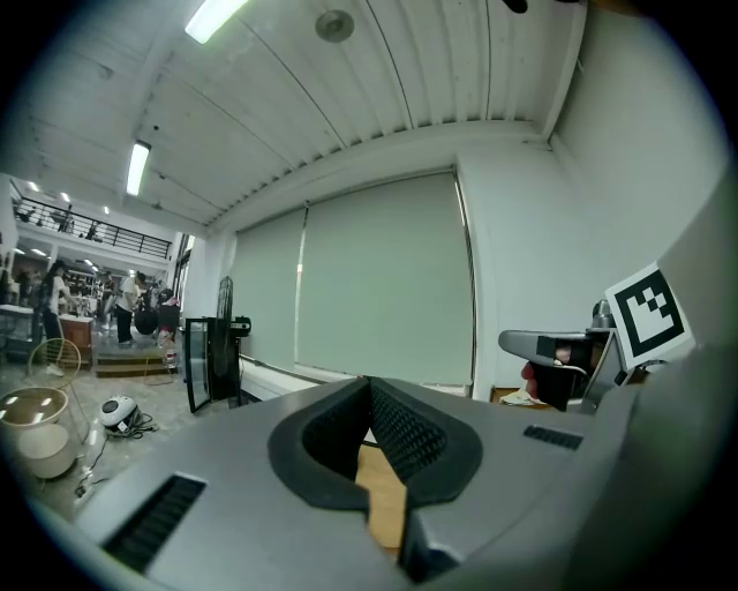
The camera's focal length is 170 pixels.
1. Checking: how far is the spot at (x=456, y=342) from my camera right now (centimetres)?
136.8 centimetres.
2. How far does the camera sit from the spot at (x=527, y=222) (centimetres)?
108.5 centimetres.
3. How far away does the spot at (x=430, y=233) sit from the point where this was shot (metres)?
1.577 metres.
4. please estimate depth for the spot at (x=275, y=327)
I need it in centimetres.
215.2 centimetres.
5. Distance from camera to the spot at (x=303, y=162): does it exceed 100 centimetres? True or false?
True.
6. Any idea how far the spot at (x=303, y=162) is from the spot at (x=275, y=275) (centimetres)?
158.4 centimetres.
